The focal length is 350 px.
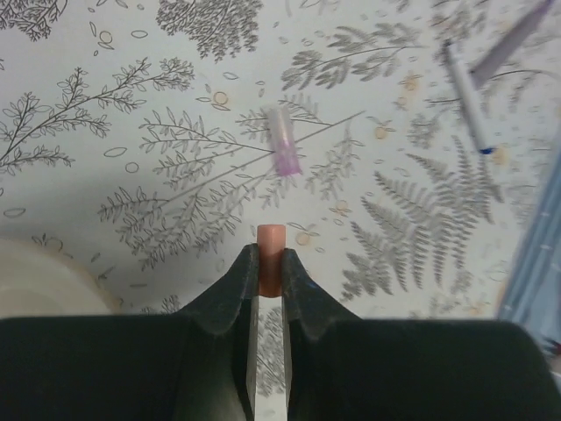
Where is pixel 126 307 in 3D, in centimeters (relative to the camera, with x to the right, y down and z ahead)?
(-8.0, 5.1, 18.7)

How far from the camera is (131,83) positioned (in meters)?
0.180

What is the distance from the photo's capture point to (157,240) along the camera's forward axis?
0.622ft

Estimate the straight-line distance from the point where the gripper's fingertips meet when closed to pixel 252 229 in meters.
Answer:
0.059

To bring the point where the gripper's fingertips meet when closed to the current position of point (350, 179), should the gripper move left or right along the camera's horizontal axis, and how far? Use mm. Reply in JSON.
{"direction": "right", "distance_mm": 51}

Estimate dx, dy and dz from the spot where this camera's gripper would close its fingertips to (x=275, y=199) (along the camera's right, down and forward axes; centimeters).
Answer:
(0.3, -2.7, 6.0)

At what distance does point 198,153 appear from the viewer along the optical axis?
19.3 centimetres

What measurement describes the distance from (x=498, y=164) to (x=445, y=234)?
7.2 cm

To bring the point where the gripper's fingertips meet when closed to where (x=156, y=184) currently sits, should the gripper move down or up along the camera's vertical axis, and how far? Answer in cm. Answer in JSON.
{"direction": "up", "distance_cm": 3.4}

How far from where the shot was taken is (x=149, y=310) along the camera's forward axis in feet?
0.627

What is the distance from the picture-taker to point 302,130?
0.212 metres

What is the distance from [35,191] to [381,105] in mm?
209

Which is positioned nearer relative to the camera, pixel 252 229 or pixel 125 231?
pixel 125 231

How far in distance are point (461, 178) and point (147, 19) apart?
23.2 centimetres

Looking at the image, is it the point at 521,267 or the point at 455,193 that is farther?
the point at 521,267

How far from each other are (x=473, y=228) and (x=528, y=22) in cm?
16.1

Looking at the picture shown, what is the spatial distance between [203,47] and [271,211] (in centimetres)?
10.0

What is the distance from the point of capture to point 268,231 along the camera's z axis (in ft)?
0.474

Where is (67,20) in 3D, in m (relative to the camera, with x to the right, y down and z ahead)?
(-0.102, -0.096, 0.169)

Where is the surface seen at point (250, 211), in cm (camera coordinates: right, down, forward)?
(-1.4, -0.1, 20.5)

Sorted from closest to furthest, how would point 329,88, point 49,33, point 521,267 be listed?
point 49,33, point 329,88, point 521,267

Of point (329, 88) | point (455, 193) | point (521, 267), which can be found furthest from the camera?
point (521, 267)

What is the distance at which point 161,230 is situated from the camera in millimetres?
190

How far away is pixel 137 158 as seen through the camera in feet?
0.602

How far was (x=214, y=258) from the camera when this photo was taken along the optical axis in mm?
200

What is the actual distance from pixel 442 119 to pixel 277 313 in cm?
17.8
